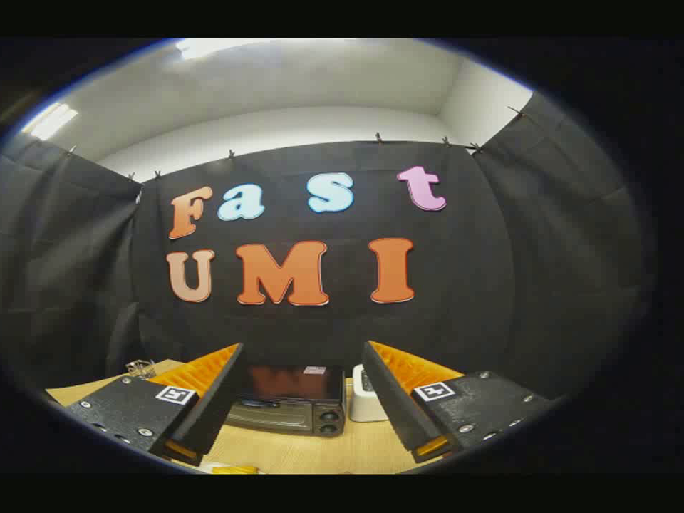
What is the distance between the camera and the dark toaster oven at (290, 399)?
41.2 cm
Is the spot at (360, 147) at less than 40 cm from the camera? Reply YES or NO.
NO
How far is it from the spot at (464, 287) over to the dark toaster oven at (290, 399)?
81.4 cm
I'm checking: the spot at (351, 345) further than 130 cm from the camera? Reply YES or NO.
NO
